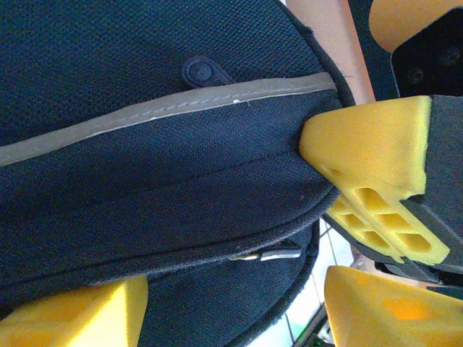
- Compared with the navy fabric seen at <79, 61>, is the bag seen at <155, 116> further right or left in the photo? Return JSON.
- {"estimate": "right"}
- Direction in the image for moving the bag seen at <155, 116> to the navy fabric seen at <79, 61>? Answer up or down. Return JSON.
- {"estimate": "up"}
